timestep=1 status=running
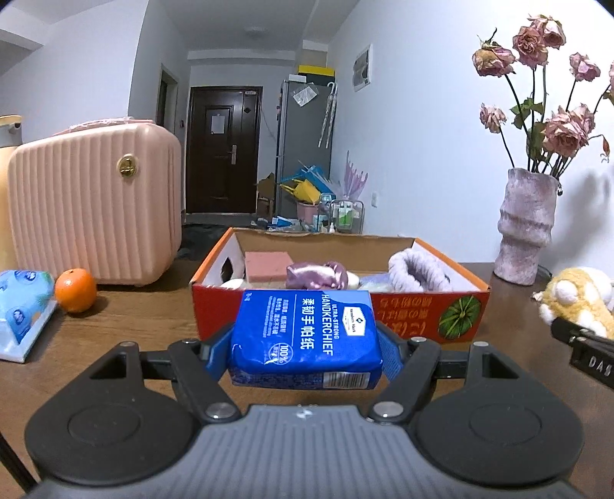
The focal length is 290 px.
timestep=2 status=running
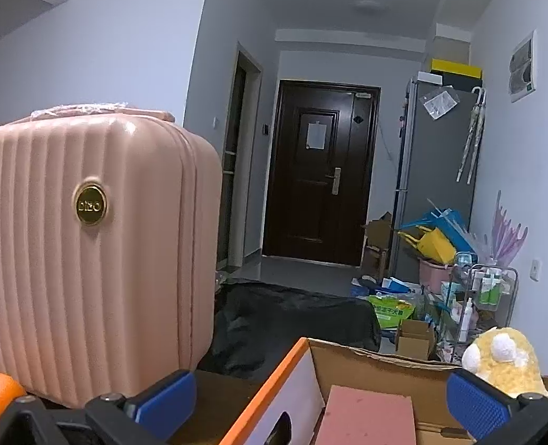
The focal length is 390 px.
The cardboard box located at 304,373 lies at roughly 291mm from the camera.
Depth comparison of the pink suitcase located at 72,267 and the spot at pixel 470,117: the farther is the spot at pixel 470,117.
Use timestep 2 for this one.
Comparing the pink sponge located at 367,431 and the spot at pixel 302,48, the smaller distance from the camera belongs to the pink sponge located at 367,431.
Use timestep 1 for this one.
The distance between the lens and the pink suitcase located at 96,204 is 310mm.
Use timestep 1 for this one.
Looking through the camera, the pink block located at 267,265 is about 420mm away.
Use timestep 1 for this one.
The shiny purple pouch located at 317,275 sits 320mm from the camera.
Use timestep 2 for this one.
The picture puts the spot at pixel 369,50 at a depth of 4163mm.
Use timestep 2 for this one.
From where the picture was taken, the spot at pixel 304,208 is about 4612mm away.
